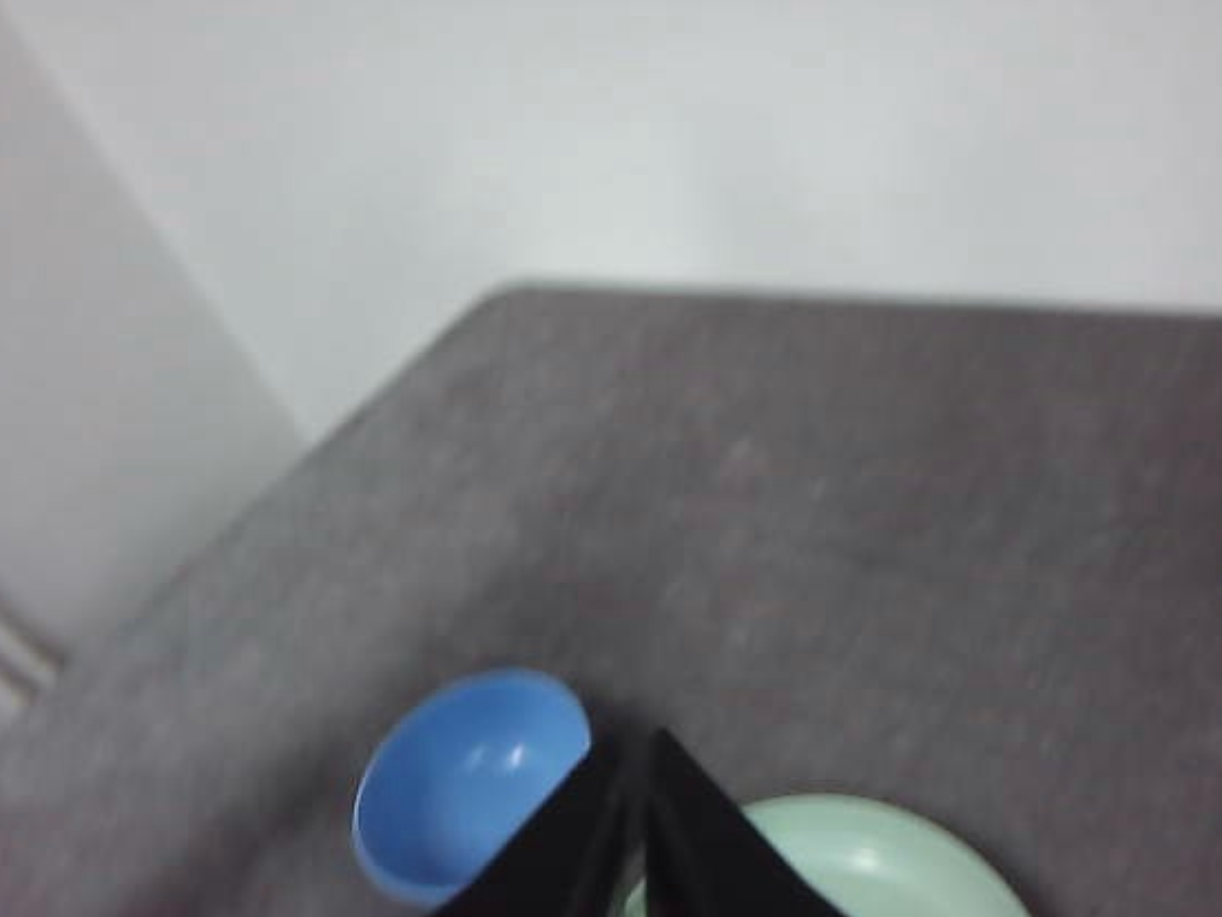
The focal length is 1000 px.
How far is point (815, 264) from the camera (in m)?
0.857
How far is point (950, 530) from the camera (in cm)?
62.1
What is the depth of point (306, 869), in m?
0.588
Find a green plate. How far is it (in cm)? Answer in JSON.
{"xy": [902, 873], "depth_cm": 46.8}
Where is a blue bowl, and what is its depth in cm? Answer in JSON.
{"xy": [452, 782], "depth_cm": 57.5}
